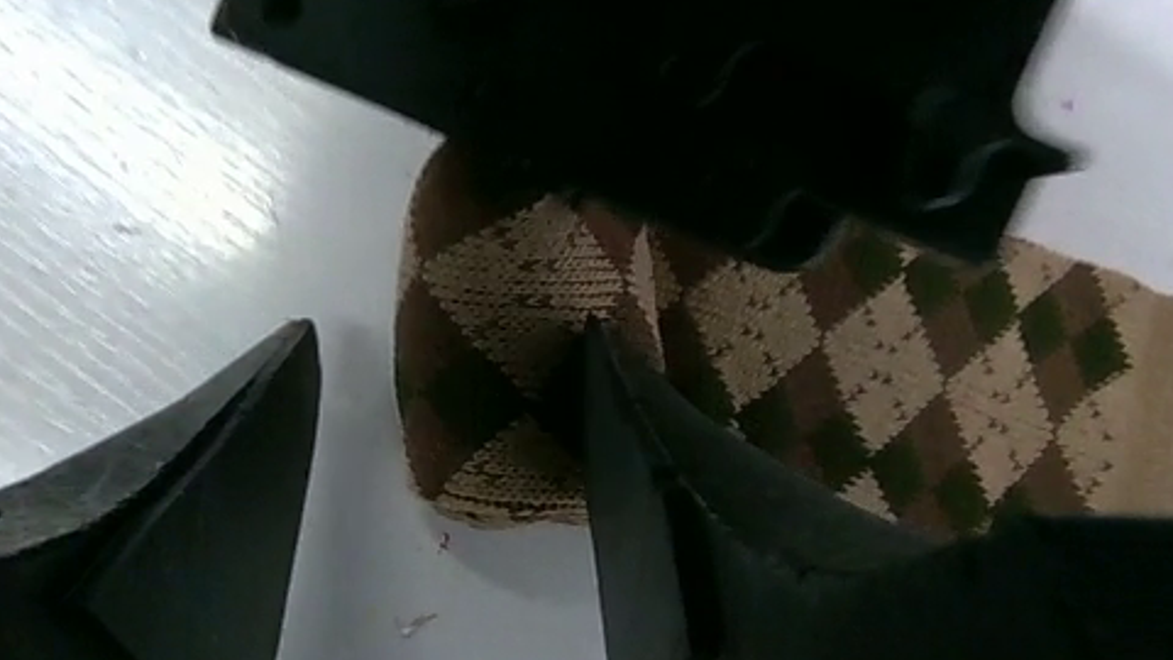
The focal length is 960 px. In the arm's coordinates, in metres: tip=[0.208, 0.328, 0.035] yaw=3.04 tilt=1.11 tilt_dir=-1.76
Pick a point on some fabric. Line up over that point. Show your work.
Fabric: at (944, 394)
Where the gripper would land: (445, 351)
Offset right in the image ≈ 0.103 m
Offset up in the image ≈ -0.004 m
Image right, in the arm's axes = (cos(yaw), sin(yaw)) = (cos(3.04), sin(3.04)) = (-0.995, 0.101)
Image up, in the arm's axes = (-sin(yaw), cos(yaw)) = (-0.101, -0.995)
Move = offset right × image right + offset up × image up = 0.103 × (-0.995, 0.101) + (-0.004) × (-0.101, -0.995) = (-0.102, 0.014) m
New position = tip + move = (0.208, 0.328) + (-0.102, 0.014) = (0.106, 0.342) m
Distance to move = √((-0.102)² + 0.014²) = 0.103 m
Already lined up (within 0.02 m)? 0.103 ≥ 0.02, so no
